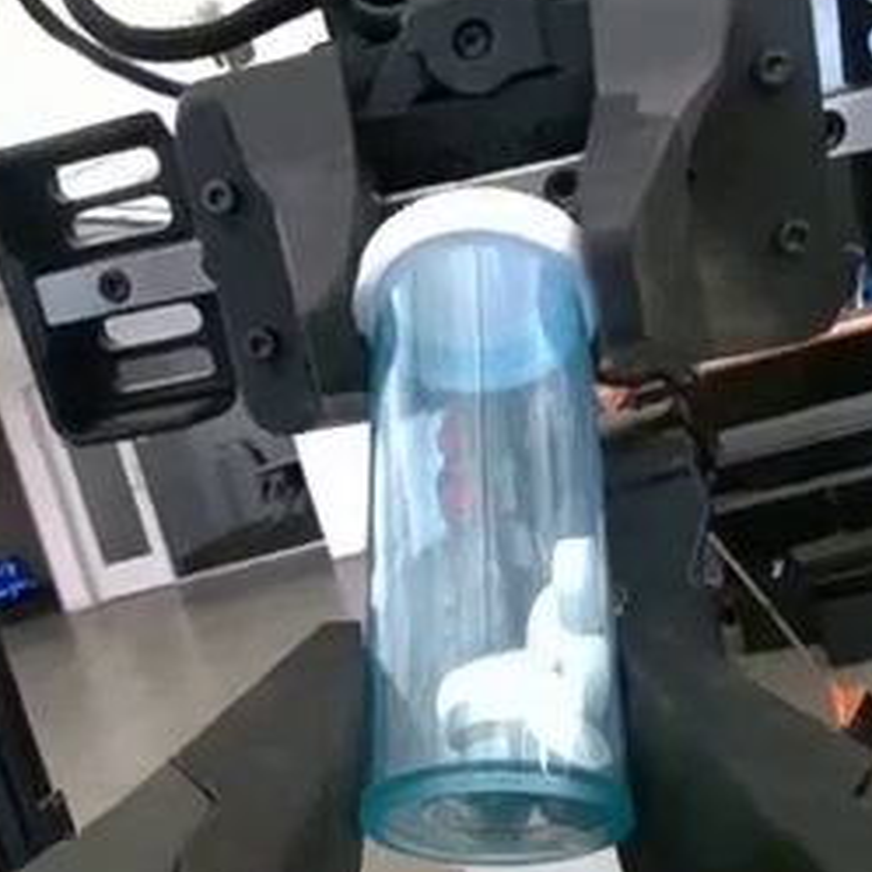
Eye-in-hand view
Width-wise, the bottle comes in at 0.021 m.
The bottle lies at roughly 0.089 m from the camera.
